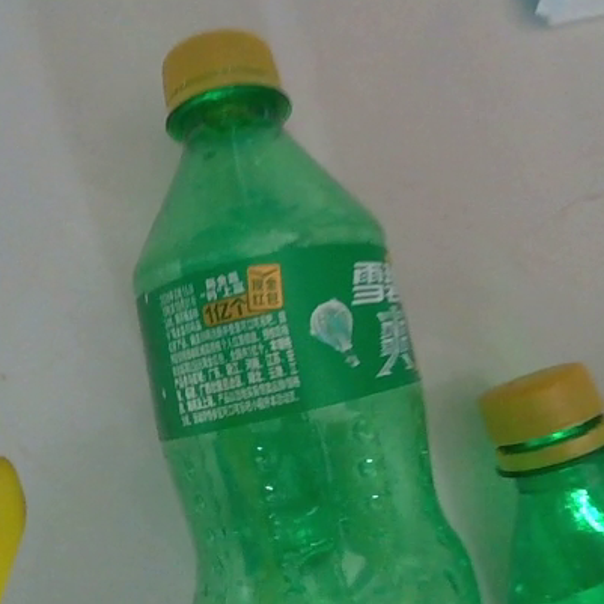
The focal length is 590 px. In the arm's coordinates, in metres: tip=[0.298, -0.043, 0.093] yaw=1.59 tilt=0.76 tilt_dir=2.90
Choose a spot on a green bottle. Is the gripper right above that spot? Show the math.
Green bottle: pixel (286, 395)
Where the gripper would land: (295, 478)
Offset right in the picture ≈ -0.002 m
Offset up in the picture ≈ 0.015 m
Picture right, in the arm's axes = (cos(yaw), sin(yaw)) = (cos(1.59), sin(1.59)) = (-0.019, 1.000)
Picture up, in the arm's axes = (-sin(yaw), cos(yaw)) = (-1.000, -0.019)
Move = offset right × picture right + offset up × picture up = -0.002 × (-0.019, 1.000) + 0.015 × (-1.000, -0.019) = (-0.015, -0.002) m
New position = tip + move = (0.298, -0.043) + (-0.015, -0.002) = (0.283, -0.045) m
Length of the move = √((-0.015)² + (-0.002)²) = 0.015 m
Lined up (within 0.02 m)? 0.015 < 0.02, so yes
